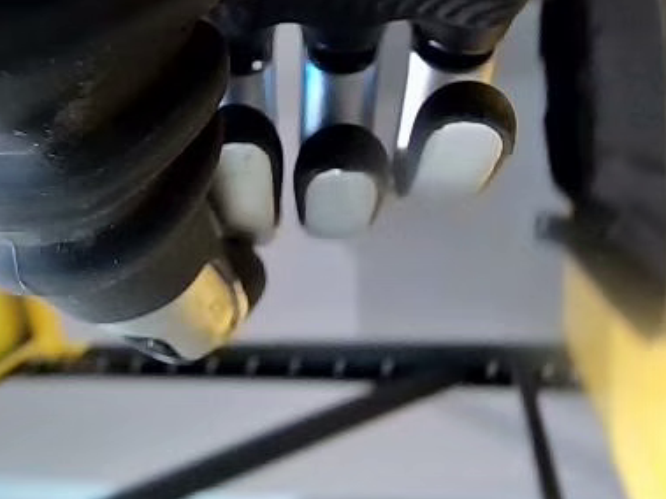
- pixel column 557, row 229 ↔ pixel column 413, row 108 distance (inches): 3
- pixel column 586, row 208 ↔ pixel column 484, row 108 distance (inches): 2
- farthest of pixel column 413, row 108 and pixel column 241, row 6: pixel column 413, row 108
